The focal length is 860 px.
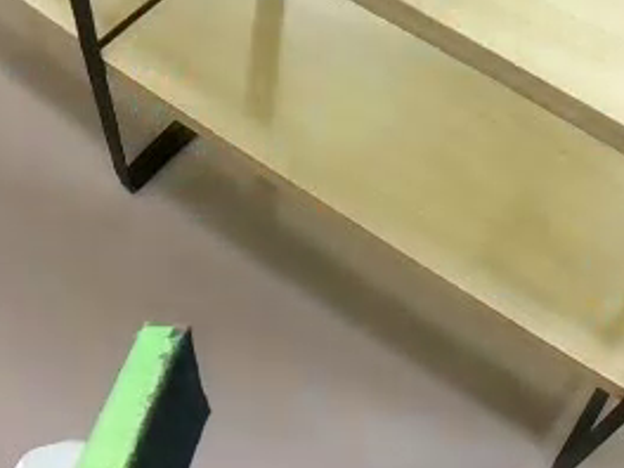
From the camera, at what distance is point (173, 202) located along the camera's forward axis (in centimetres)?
67.8

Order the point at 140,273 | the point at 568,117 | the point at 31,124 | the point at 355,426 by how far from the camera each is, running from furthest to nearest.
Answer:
1. the point at 31,124
2. the point at 140,273
3. the point at 355,426
4. the point at 568,117

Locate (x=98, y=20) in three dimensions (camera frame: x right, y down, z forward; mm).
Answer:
(-150, -144, 563)

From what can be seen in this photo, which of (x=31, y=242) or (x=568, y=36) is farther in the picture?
(x=31, y=242)

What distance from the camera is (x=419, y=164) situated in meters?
0.506

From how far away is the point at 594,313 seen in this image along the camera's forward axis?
45.8 cm

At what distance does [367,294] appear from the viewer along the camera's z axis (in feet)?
2.108

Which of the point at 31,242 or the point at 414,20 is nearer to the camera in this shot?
the point at 414,20

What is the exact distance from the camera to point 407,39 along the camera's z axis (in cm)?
55.9

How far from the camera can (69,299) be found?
634mm

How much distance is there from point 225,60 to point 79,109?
0.232 meters

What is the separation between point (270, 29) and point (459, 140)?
0.493ft

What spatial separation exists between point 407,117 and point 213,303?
21.3cm

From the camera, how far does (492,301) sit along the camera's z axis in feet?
1.513

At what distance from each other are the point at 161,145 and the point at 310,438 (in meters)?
0.274

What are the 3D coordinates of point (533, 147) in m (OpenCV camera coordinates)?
(0.137, -0.052, 0.515)

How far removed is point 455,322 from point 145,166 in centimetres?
27.7

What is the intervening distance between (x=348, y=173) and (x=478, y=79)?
11.6cm

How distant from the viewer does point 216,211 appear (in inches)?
26.61

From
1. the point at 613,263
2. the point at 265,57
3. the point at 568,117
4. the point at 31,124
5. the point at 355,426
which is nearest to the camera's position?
the point at 568,117

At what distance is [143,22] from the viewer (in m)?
0.561

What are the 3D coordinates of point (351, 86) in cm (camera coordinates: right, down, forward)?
(2.4, -9.4, 53.6)

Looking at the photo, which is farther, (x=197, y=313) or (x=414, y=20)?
(x=197, y=313)
